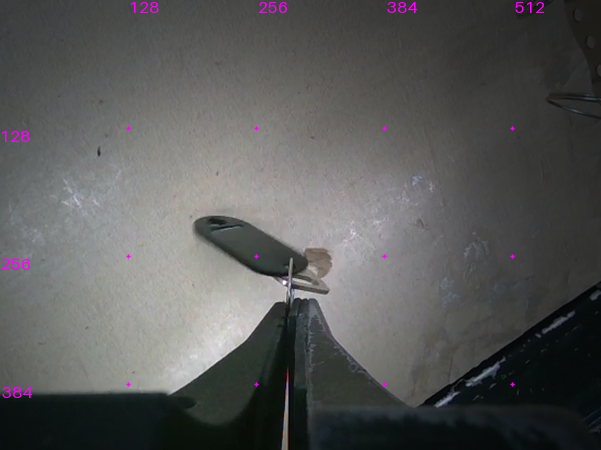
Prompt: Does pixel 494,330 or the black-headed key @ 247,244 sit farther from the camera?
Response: Pixel 494,330

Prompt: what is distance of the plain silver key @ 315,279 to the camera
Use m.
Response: Around 0.199 m

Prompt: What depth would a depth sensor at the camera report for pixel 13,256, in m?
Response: Around 0.177 m

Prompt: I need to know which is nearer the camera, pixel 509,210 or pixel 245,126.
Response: Pixel 245,126

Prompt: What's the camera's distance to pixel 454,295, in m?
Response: Around 0.214 m

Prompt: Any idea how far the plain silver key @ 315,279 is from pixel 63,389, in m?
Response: Around 0.109 m

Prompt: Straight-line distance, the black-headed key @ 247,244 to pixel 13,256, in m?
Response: Around 0.085 m

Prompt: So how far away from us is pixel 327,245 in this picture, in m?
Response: Around 0.198 m

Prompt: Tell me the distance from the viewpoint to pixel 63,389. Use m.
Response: Around 0.189 m

